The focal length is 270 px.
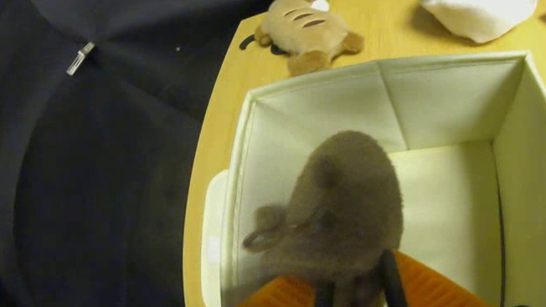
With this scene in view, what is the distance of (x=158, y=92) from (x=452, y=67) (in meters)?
0.82

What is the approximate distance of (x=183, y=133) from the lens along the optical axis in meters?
0.85

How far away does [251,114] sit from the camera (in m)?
0.20

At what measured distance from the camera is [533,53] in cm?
22.1

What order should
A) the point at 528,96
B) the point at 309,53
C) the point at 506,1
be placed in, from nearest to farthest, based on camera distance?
the point at 528,96
the point at 506,1
the point at 309,53

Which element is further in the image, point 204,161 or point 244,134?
point 204,161

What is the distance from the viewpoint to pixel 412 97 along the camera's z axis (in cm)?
17.9

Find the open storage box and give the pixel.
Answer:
(543,168)

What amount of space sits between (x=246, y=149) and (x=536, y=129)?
19.1cm

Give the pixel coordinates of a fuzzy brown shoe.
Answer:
(342, 210)

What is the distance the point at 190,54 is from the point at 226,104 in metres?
0.43

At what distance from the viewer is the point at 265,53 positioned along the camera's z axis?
48.1 cm

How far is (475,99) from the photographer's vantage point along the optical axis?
0.528 feet

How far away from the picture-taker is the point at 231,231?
158mm

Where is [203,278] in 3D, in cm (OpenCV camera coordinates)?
(-11.8, 20.7, 36.2)

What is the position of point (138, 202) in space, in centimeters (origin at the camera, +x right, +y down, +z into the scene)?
(-39.3, 15.5, 70.6)

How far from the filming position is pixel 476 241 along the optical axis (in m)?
0.20

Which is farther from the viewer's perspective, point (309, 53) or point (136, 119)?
point (136, 119)

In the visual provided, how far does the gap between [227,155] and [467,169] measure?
1.091ft
